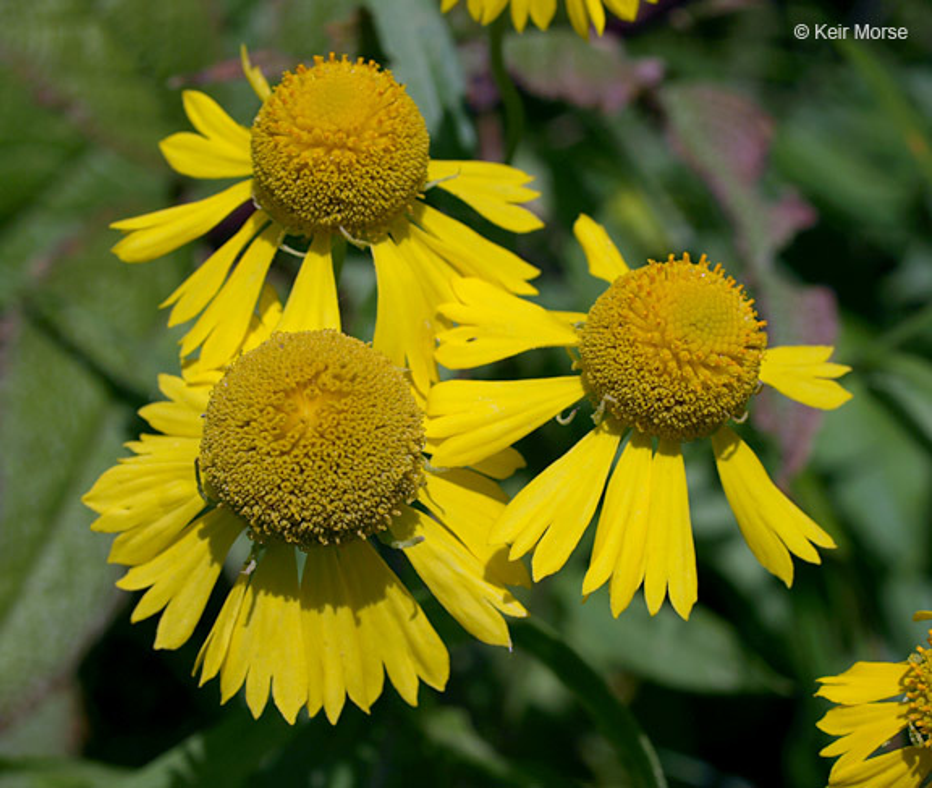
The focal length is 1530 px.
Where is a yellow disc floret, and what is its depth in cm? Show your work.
Location: (313, 439)
Opposite edges: (204, 436), (423, 444)
Size in the image = √((423 − 204)² + (444 − 436)²) = 219 px
Physical size ≈ 1.5 cm
Depth = focal length × physical size / size in the image = 1530 × 1.5 / 219 = 10.5 cm
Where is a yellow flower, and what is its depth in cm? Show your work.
Location: (305, 521)
Opposite edges: (162, 389), (508, 644)
Size in the image = √((508 − 162)² + (644 − 389)²) = 430 px
Physical size ≈ 3.0 cm
Depth = focal length × physical size / size in the image = 1530 × 3.0 / 430 = 10.7 cm
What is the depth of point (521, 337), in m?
0.11
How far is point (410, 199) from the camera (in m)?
0.12
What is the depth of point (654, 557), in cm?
10.9
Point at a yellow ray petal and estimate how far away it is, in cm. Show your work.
Location: (669, 534)
Opposite edges: (667, 440), (682, 617)
Size in the image = √((682 − 667)² + (617 − 440)²) = 178 px
Physical size ≈ 1.3 cm
Depth = focal length × physical size / size in the image = 1530 × 1.3 / 178 = 11.2 cm
